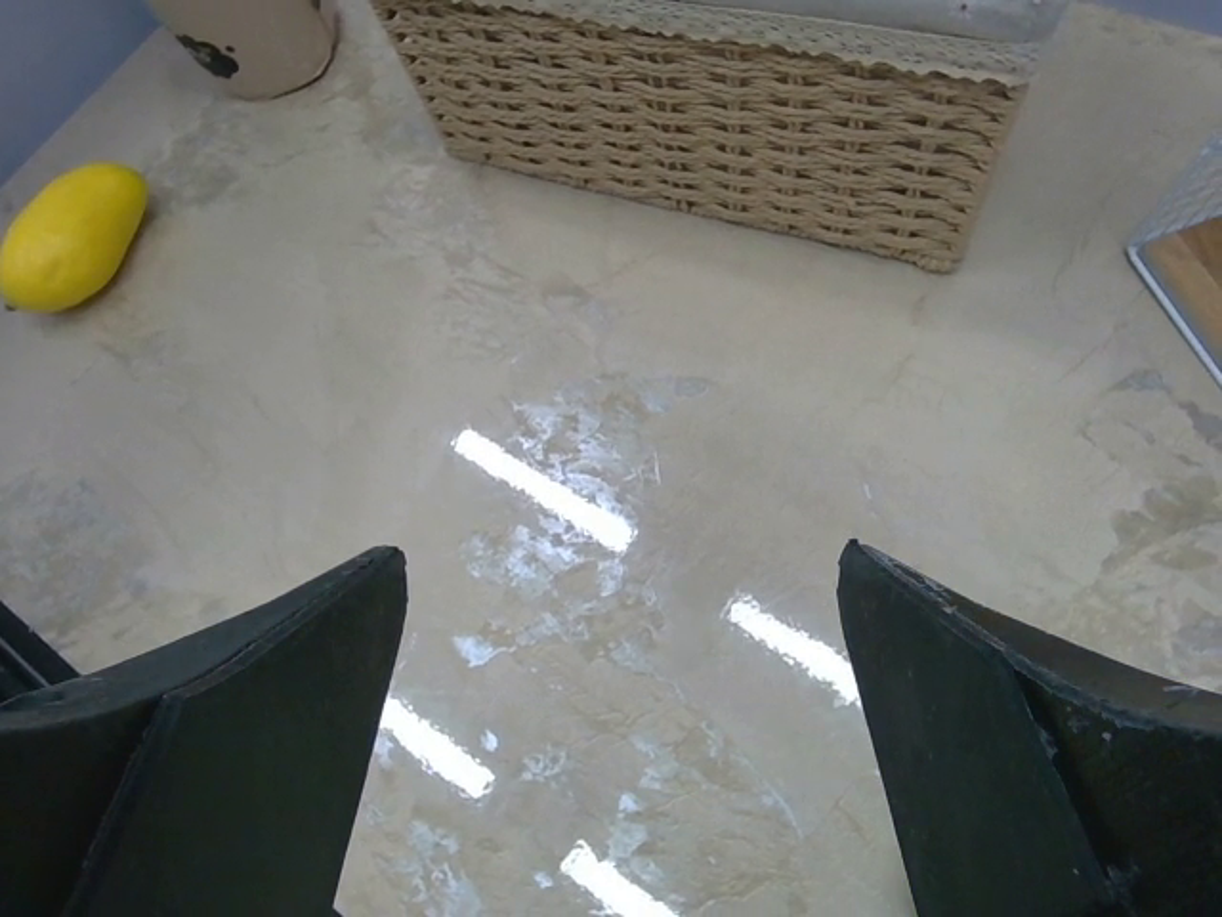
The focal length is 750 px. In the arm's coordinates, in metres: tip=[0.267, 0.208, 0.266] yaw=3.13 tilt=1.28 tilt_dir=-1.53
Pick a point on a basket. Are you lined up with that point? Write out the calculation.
Basket: pixel (821, 148)
Where the gripper would land, going straight down: (701, 698)
Offset right in the image ≈ 0.078 m
Offset up in the image ≈ 0.261 m
Image right, in the arm's axes = (cos(yaw), sin(yaw)) = (cos(3.13), sin(3.13)) = (-1.000, 0.012)
Image up, in the arm's axes = (-sin(yaw), cos(yaw)) = (-0.012, -1.000)
Move = offset right × image right + offset up × image up = 0.078 × (-1.000, 0.012) + 0.261 × (-0.012, -1.000) = (-0.081, -0.260) m
Target = tip + move = (0.267, 0.208) + (-0.081, -0.260) = (0.186, -0.052) m
Distance to move = √((-0.081)² + (-0.260)²) = 0.272 m
Lined up (within 0.02 m)? 0.272 ≥ 0.02, so no
